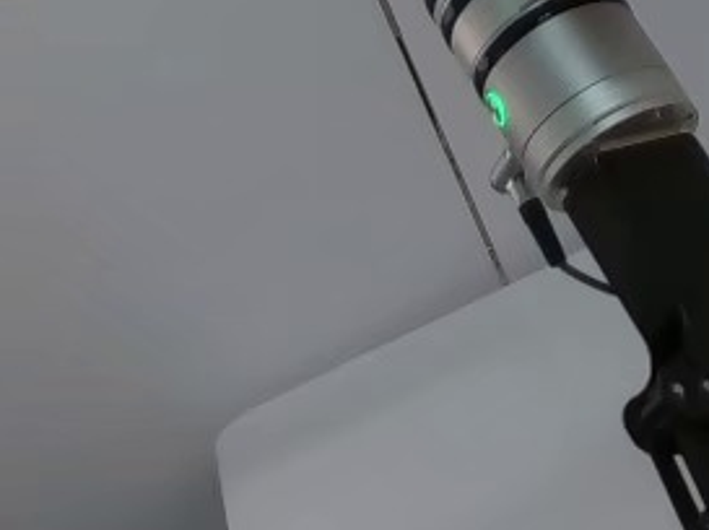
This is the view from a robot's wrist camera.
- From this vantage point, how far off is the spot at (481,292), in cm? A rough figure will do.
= 100
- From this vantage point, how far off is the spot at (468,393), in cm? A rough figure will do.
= 84
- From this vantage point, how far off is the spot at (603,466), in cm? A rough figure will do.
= 69
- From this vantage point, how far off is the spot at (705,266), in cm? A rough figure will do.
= 45
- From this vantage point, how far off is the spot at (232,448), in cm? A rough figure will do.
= 92
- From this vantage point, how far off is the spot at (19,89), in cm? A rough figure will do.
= 92
